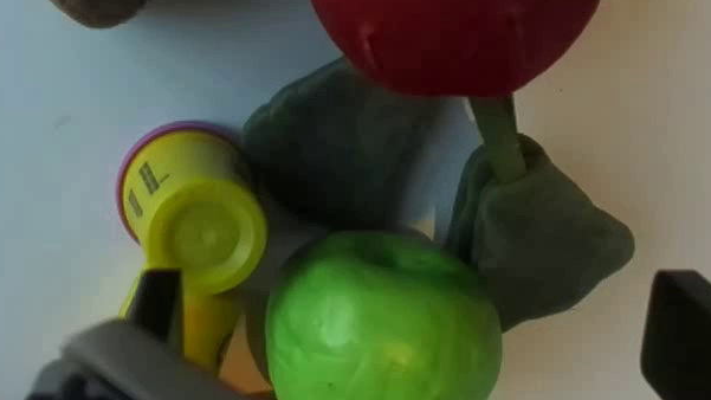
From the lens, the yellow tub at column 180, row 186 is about 10.0 inches away.
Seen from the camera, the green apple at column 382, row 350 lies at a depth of 10.0 inches.
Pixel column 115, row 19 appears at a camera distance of 9.6 inches.
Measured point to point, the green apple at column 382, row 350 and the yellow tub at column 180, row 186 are 3.0 inches apart.
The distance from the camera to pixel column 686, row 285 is 6.3 inches.
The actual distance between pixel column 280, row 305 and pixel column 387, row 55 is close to 3.3 inches.
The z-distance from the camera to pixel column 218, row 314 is 11.3 inches.
